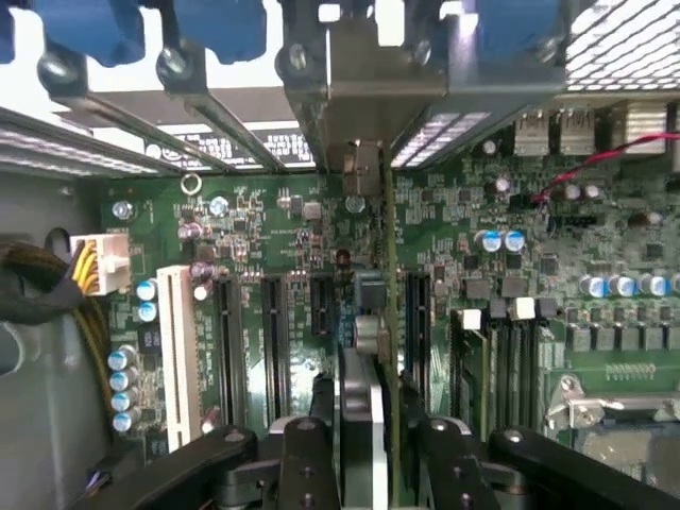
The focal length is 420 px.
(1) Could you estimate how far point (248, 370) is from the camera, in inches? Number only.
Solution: 7.2
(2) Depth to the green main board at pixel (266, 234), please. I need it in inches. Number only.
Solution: 7.1
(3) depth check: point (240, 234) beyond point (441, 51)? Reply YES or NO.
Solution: YES
